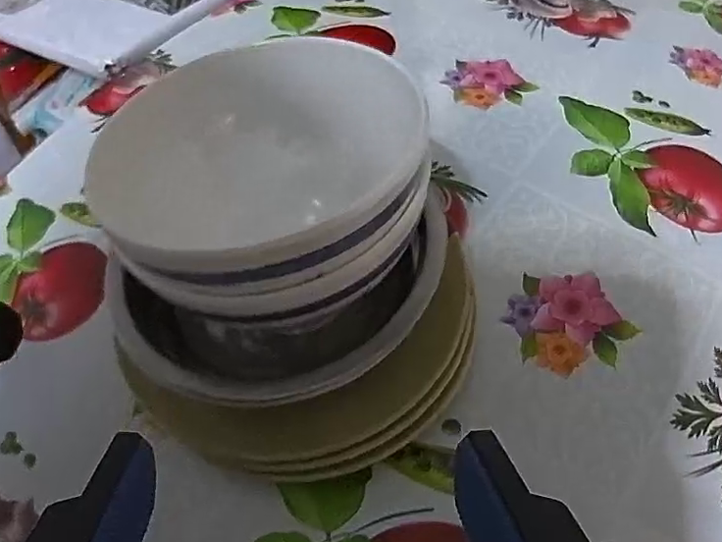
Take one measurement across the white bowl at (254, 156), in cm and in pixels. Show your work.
Actual size: about 10.5 cm
Edge pixels: (84, 193), (428, 119)
Size in the image = sqrt((428 - 84)^2 + (193 - 119)^2) = 352 px
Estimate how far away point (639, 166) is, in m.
0.29
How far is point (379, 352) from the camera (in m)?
0.18
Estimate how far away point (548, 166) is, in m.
0.30
